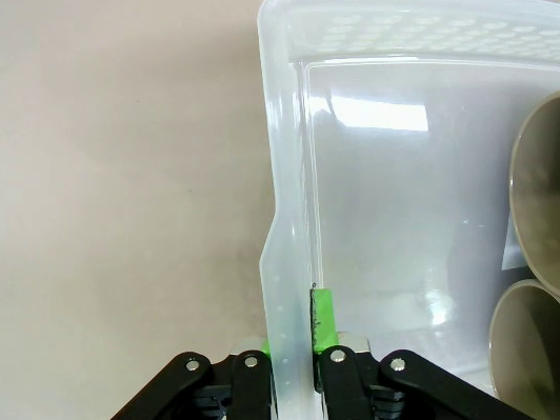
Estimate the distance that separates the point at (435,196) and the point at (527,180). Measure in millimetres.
50 millimetres
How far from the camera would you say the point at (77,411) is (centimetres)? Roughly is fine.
25 centimetres
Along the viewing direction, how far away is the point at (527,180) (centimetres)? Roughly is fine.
16 centimetres
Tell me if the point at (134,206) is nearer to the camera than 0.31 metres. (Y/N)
Y
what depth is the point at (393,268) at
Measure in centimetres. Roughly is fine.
18 centimetres
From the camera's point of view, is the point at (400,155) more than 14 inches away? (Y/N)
N
